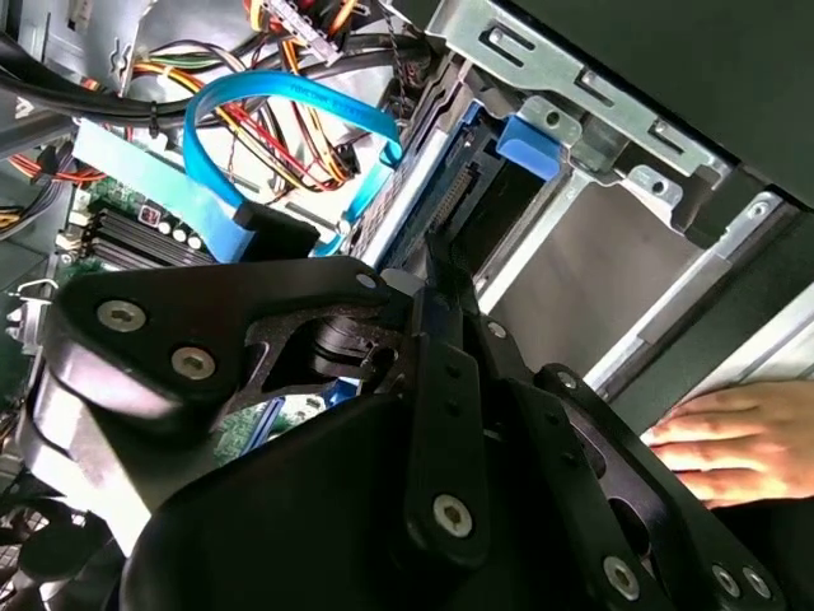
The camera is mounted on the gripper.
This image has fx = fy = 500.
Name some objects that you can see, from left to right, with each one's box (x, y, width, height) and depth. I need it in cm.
- black cable: [0, 33, 429, 96], 18.2 cm
- multicolored wire bundle: [0, 143, 88, 98], 27.9 cm
- green circuit board: [55, 257, 49, 29], 31.1 cm
- green circuit board: [88, 177, 60, 39], 28.9 cm
- blue ribbon cable: [183, 71, 220, 185], 10.3 cm
- green circuit board: [215, 405, 50, 60], 38.3 cm
- black cable: [253, 34, 176, 36], 19.6 cm

